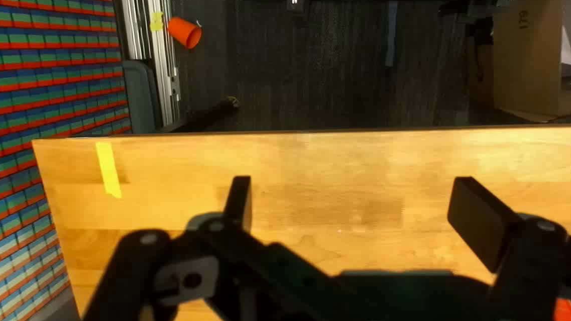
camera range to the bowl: bowl not visible
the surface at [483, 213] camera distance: 13.5 cm
